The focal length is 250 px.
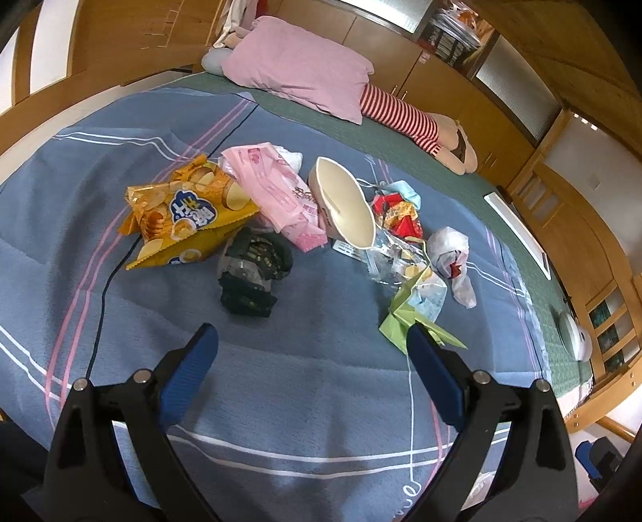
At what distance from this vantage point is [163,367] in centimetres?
6.8

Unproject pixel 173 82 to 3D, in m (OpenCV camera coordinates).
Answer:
(-0.429, -0.531, 0.490)

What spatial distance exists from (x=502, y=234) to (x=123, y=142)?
104.2 cm

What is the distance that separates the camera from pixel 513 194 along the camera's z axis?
1337mm

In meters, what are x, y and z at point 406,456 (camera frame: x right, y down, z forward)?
(0.078, 0.173, 0.159)

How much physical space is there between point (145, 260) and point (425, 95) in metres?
1.47

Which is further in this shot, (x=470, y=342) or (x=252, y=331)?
(x=470, y=342)

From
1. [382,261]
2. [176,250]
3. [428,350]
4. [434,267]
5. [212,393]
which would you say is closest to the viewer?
[428,350]

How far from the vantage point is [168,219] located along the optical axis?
0.565ft

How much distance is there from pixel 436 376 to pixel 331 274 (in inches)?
7.38

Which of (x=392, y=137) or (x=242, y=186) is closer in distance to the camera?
(x=242, y=186)

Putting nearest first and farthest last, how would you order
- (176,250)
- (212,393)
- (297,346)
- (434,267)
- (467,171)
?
(212,393)
(176,250)
(297,346)
(434,267)
(467,171)

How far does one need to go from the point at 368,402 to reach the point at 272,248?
0.15 meters

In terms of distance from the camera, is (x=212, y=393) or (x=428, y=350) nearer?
(x=428, y=350)

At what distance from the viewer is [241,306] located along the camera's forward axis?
17.9 cm

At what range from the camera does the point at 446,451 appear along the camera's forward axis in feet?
0.56

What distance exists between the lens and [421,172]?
2.151 feet

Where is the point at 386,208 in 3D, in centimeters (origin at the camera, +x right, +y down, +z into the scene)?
(8.6, -6.9, 31.3)

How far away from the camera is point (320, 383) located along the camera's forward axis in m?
0.18

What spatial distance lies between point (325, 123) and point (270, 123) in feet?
0.66

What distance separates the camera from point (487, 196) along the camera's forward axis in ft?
3.02

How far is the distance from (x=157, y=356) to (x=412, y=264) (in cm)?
27.6

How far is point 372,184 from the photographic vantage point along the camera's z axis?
44.6cm
